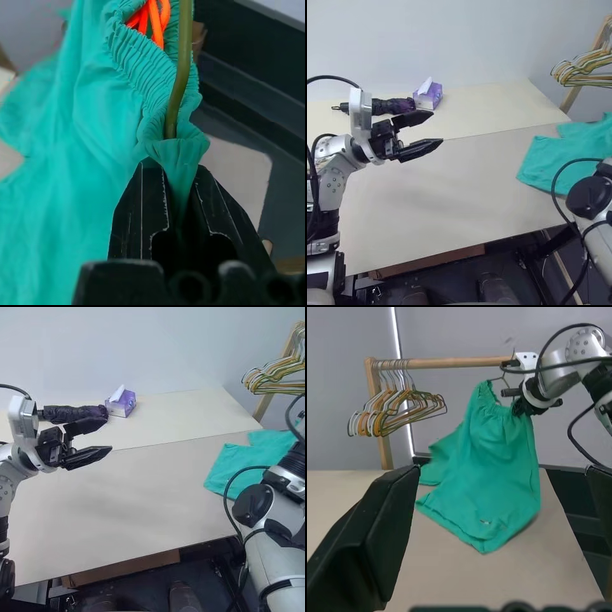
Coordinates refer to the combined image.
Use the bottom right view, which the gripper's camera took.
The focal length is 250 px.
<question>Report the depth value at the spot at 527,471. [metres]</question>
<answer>About 0.508 m.</answer>
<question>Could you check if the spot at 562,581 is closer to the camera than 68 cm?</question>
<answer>Yes.</answer>
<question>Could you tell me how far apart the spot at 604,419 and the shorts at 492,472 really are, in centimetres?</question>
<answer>About 29.1 cm.</answer>
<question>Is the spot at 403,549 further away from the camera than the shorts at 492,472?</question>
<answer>No.</answer>
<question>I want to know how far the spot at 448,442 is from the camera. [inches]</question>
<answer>About 25.2 in.</answer>
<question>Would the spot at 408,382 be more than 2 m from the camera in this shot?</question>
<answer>No.</answer>
